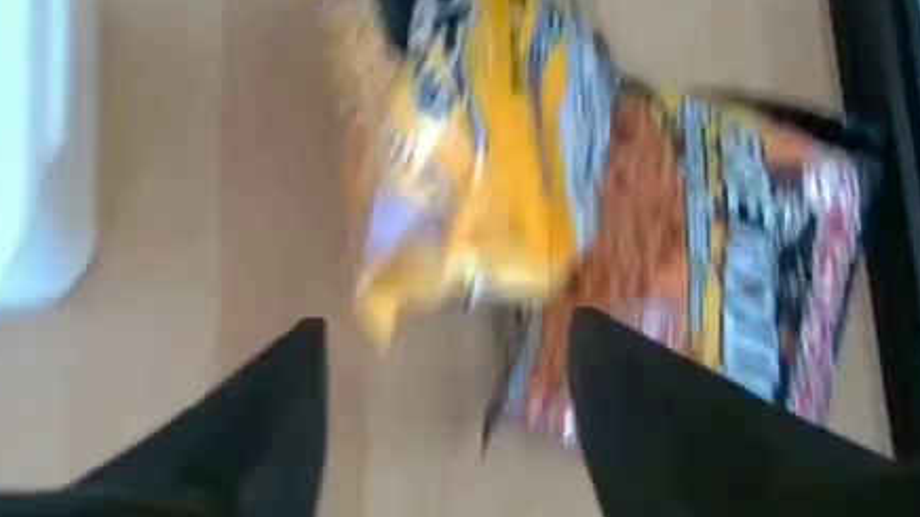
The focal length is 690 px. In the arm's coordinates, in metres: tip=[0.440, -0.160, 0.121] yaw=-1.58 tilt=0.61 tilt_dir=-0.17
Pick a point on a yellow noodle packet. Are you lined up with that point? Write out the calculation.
Yellow noodle packet: pixel (484, 119)
Where the gripper would land if lowered straight down: (362, 377)
Gap right in the image ≈ 0.012 m
Gap up in the image ≈ 0.044 m
Image right, in the arm's axes = (cos(yaw), sin(yaw)) = (cos(-1.58), sin(-1.58)) = (-0.009, -1.000)
Image up, in the arm's axes = (-sin(yaw), cos(yaw)) = (1.000, -0.009)
Move = gap right · image right + gap up · image up = 0.012 · (-0.009, -1.000) + 0.044 · (1.000, -0.009) = (0.044, -0.012) m
Target = tip + move = (0.440, -0.160) + (0.044, -0.012) = (0.484, -0.172) m
Length of the move = √(0.044² + (-0.012)²) = 0.046 m
Lined up (within 0.02 m)? 0.046 ≥ 0.02, so no
